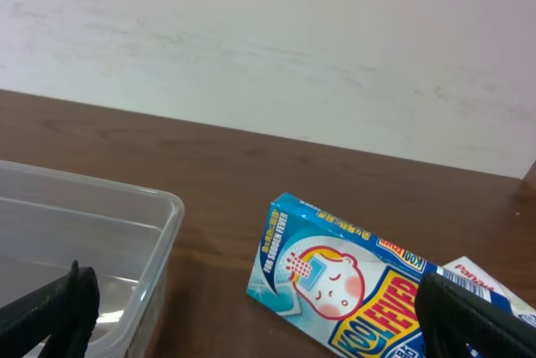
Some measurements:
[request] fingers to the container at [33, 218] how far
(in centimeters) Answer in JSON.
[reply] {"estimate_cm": 24.6}
